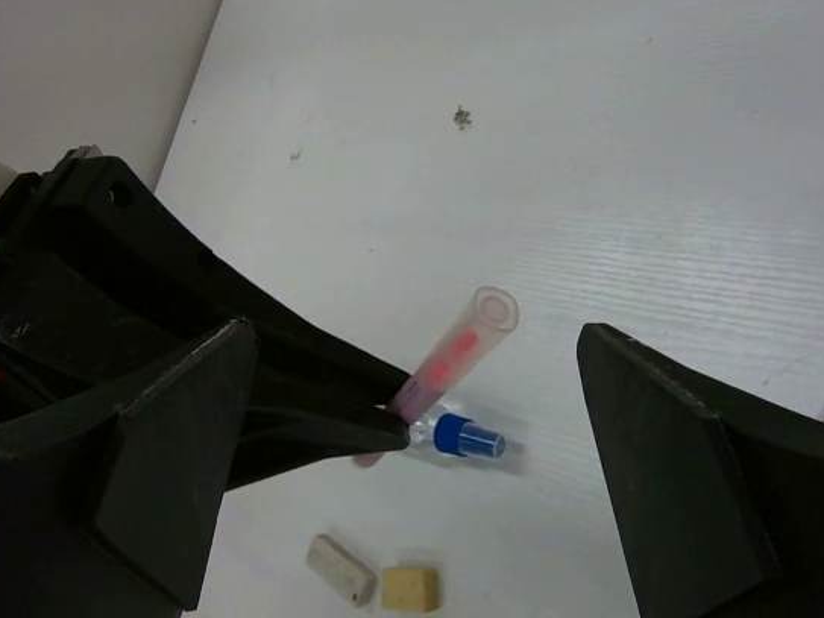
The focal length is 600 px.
> Give the straight-line distance between the beige eraser block seen at 410,588 and the tool tip. Use cm. No need to be exact.
26 centimeters
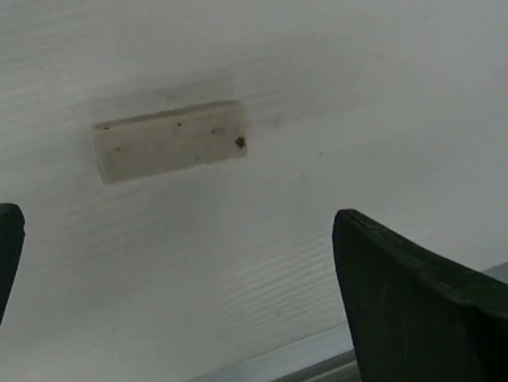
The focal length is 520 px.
> Give the straight-line distance between the beige eraser block seen at 141,146 and the tool tip. Use cm. No need to be exact.
4 centimeters
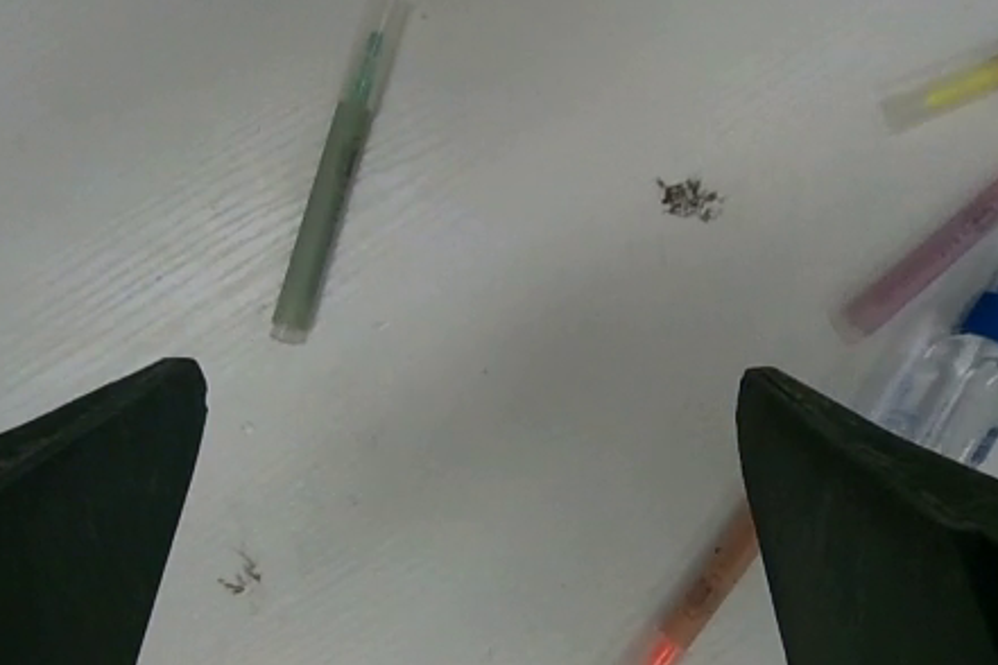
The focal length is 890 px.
> Give the straight-line distance between the grey-green pen seen at 367,75 and the tool tip. Use cm. No need to be exact.
17 centimeters
